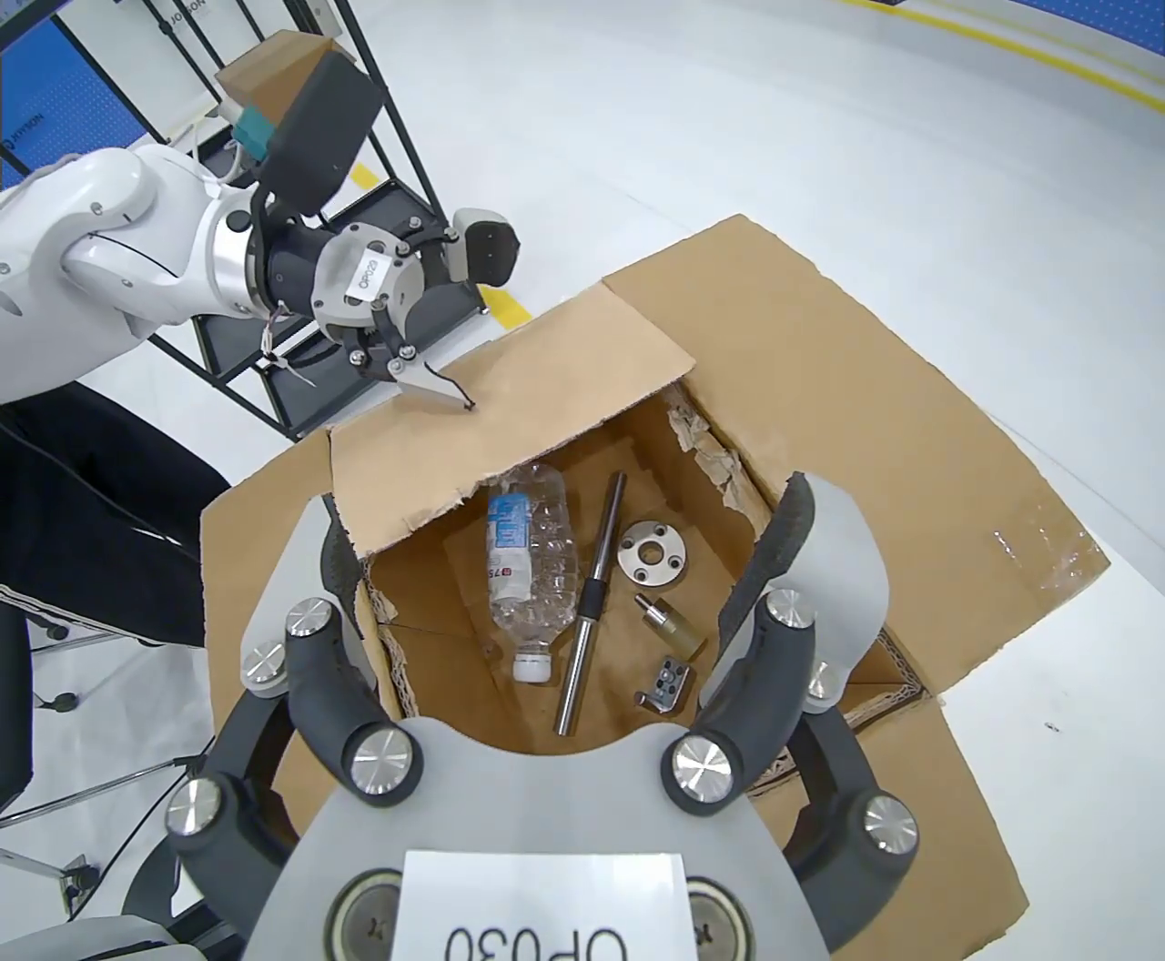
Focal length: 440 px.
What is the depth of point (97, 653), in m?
1.25
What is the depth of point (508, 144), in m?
1.94
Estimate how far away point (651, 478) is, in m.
0.41
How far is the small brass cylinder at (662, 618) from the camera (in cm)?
33.3
